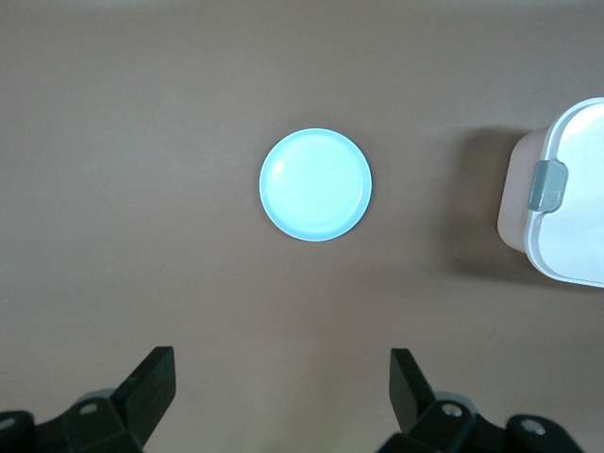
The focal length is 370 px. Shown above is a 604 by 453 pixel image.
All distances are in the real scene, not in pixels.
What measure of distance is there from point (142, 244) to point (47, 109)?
0.278 metres

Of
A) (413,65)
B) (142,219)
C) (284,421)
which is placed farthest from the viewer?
(284,421)

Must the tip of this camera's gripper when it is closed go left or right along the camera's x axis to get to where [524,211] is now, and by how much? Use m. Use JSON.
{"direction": "right", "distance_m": 0.317}

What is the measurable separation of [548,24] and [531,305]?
0.467 metres

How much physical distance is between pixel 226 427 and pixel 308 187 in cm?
47.5

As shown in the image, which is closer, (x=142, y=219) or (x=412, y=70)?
(x=412, y=70)

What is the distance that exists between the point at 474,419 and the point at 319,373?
601 millimetres

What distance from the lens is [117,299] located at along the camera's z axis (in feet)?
2.156

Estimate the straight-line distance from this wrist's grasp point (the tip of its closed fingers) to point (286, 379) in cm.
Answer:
54.7

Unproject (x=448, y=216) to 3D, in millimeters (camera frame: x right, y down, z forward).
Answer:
(246, -24, 624)

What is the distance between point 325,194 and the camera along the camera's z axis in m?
0.615

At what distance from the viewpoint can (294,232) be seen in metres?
0.620

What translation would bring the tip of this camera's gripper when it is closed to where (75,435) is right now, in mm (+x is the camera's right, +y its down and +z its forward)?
(-49, -10, -71)

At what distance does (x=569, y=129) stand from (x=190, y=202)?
22.20 inches

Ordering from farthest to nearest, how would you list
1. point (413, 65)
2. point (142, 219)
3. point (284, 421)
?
point (284, 421)
point (142, 219)
point (413, 65)

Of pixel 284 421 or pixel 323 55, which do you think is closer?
pixel 323 55

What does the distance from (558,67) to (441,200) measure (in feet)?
0.925

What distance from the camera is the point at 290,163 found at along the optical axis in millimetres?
608

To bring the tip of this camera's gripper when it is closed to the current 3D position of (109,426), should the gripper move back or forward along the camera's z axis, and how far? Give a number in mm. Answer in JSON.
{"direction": "back", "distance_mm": 68}

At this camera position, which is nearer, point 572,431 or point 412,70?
point 412,70

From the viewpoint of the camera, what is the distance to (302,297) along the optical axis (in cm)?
64.8

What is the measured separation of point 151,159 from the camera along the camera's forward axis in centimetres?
62.4

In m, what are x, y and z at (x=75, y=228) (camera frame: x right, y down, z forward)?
(-0.407, -0.003, 0.642)

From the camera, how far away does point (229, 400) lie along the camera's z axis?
2.219 feet

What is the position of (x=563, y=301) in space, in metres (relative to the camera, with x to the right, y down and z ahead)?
(0.456, 0.125, 0.638)

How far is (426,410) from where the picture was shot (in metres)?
0.111

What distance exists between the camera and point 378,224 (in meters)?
0.629
